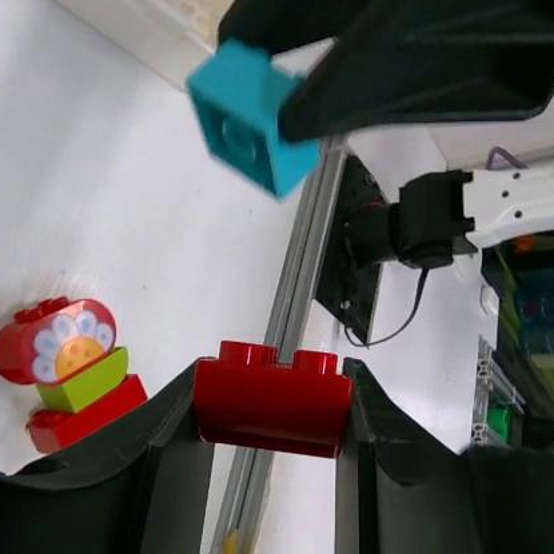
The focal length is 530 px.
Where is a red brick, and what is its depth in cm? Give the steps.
Pixel: (270, 405)
Opposite edges: (265, 447), (276, 362)
Apparent size = sqrt((276 - 265)**2 + (447 - 362)**2) = 86 px
Actual size ~ 1.9 cm
Depth = focal length * actual size / apparent size = 530 * 1.9 / 86 = 11.7 cm
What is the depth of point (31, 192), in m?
0.32
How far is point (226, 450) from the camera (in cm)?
43.2
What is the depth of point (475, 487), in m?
0.03
